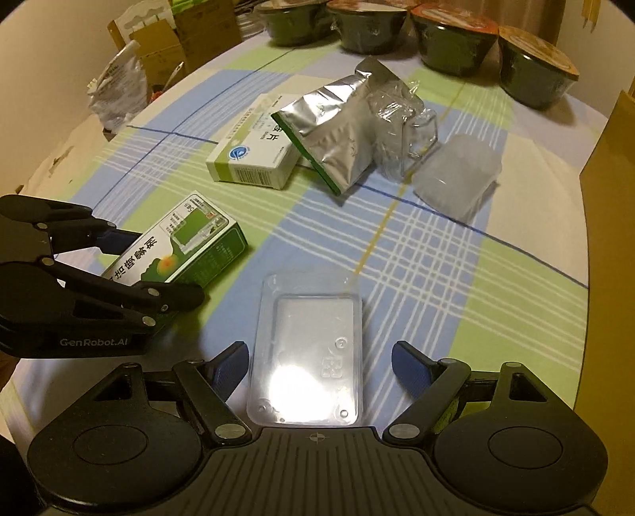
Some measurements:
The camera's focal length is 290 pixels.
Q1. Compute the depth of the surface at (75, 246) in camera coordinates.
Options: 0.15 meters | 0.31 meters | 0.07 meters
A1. 0.15 meters

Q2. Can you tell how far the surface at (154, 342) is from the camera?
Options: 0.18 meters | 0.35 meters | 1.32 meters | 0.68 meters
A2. 0.18 meters

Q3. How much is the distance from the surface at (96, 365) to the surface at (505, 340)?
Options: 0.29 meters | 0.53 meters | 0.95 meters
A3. 0.29 meters

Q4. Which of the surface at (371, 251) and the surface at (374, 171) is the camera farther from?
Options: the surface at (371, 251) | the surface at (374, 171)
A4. the surface at (374, 171)

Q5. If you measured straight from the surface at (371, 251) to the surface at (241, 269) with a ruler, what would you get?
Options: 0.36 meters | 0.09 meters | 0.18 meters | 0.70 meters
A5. 0.09 meters

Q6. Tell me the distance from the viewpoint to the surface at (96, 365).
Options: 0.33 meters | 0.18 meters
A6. 0.18 meters

